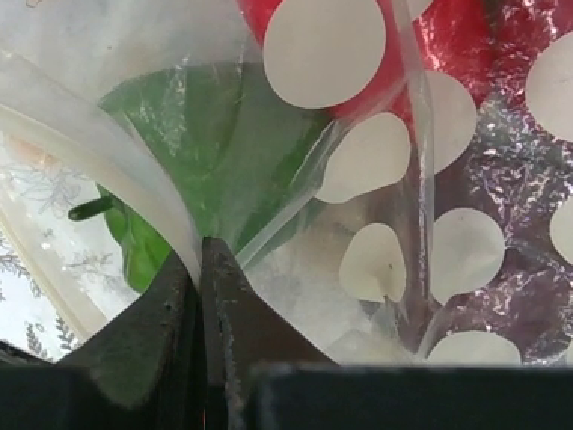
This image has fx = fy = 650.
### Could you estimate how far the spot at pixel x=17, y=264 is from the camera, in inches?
around 12.3 inches

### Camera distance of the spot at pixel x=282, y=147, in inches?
around 6.4 inches

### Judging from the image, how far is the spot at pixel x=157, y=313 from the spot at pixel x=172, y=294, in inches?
around 0.3 inches

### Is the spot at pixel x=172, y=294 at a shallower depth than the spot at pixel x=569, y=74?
yes

